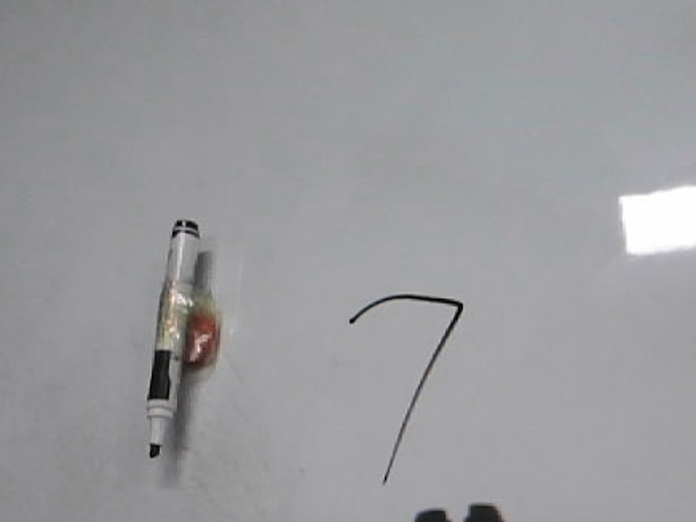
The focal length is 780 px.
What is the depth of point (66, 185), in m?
0.540
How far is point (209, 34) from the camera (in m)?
0.528
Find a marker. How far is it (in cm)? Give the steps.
Pixel: (174, 299)
Edge pixels: (154, 457), (186, 220)
Size in the image = sqrt((186 - 154)^2 + (457 - 220)^2) = 239 px
Actual size ≈ 13.5 cm
Distance = focal length * actual size / size in the image = 780 * 13.5 / 239 = 44.1 cm
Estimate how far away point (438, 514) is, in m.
0.106
